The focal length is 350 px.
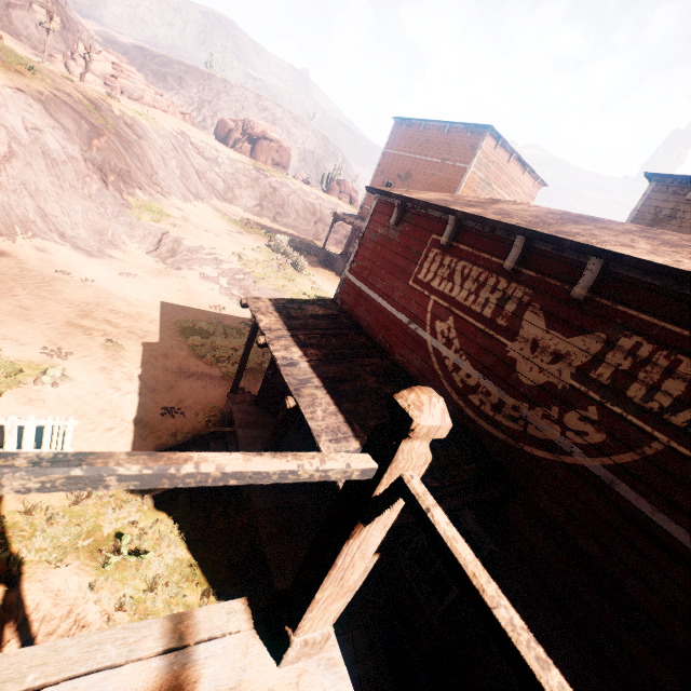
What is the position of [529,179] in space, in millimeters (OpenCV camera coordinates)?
(12371, -11138, 23219)

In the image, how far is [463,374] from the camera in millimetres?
5438

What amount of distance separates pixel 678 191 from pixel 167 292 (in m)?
19.1

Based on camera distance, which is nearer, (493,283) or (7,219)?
(493,283)

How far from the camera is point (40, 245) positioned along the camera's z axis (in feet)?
48.1

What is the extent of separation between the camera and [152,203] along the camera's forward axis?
21.8 metres

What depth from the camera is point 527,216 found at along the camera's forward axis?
18.4ft

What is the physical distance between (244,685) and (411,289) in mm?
6273

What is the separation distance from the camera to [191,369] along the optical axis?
1128cm

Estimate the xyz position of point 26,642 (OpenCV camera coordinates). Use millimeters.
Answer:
(-4130, 3851, 4473)

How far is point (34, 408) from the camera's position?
7.63 metres

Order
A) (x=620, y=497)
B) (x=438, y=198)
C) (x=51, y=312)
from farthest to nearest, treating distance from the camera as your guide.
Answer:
(x=51, y=312) > (x=438, y=198) > (x=620, y=497)

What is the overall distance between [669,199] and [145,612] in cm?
1635

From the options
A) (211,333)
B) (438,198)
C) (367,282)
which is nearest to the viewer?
(438,198)

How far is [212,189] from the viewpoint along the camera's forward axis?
35375 mm

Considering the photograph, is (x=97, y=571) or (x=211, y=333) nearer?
(x=97, y=571)

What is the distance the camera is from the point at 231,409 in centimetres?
873

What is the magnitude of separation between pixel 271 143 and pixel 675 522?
181 feet

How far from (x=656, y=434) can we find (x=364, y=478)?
154 inches

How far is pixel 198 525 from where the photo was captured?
656cm

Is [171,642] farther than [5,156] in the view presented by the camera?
No

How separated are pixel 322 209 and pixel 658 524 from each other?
44.9 metres

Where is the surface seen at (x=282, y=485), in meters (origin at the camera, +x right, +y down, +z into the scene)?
(-1.31, 2.90, 7.18)
